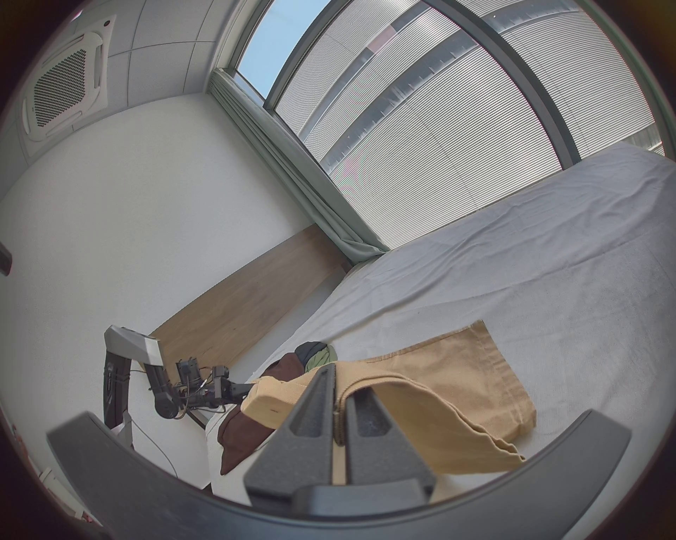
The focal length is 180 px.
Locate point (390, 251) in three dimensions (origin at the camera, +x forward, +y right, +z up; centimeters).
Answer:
(121.8, 36.7, 13.5)

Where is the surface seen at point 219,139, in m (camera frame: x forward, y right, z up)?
(1.163, -0.984, 1.107)

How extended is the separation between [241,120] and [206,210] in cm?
94.9

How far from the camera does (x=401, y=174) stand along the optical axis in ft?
3.302

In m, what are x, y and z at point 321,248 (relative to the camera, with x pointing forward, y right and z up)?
(1.389, -0.117, 0.173)

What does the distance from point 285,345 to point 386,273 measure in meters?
0.627

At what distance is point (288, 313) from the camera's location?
1087mm

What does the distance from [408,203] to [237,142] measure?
149.4 centimetres

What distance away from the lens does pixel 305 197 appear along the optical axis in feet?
4.233

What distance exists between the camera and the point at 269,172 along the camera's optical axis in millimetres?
1356

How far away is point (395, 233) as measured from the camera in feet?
4.055

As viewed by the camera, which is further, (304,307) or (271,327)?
(304,307)

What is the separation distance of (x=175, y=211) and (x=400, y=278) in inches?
52.74

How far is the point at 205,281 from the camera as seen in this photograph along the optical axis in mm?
891

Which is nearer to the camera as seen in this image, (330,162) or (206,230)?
(206,230)

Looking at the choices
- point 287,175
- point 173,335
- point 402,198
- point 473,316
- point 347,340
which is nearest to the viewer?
point 473,316

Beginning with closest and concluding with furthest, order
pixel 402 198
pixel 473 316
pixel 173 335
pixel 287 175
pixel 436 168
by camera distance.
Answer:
pixel 473 316, pixel 173 335, pixel 436 168, pixel 402 198, pixel 287 175

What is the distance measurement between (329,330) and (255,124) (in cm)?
161.7

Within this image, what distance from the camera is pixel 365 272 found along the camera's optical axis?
1159 millimetres

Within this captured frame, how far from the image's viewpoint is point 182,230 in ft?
2.888

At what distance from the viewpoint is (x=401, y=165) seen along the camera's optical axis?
3.205 feet

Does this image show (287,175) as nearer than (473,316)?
No

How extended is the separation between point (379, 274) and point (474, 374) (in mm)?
762
